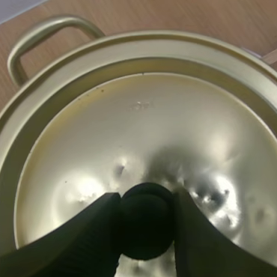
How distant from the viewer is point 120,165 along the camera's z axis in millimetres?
144

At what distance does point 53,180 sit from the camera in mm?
150

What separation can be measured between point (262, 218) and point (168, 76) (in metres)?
0.082

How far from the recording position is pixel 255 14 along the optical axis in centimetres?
22.8

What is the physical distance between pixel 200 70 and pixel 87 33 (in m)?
0.064

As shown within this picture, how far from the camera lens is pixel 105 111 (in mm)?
147

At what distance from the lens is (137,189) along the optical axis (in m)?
0.131

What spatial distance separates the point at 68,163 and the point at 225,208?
3.11 inches

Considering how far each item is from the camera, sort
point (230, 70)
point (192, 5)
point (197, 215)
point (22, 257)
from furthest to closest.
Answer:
point (192, 5)
point (230, 70)
point (197, 215)
point (22, 257)

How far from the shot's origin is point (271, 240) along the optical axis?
12.9 centimetres

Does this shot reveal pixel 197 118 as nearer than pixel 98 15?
Yes

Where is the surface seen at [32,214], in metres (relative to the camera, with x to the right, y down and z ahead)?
(-0.051, 0.037, 0.151)

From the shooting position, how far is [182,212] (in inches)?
4.07

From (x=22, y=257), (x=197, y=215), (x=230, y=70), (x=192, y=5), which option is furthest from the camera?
(x=192, y=5)

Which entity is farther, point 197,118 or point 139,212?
point 197,118

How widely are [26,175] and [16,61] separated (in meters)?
0.057

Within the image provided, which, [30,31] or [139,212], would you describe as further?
[30,31]

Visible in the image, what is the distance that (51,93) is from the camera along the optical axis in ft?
0.479

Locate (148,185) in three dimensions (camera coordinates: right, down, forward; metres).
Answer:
(0.005, 0.021, 0.134)

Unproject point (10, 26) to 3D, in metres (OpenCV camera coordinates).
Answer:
(-0.108, -0.097, 0.262)

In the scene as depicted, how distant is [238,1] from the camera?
0.764ft

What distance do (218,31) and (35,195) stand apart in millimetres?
182

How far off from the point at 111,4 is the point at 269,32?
136mm
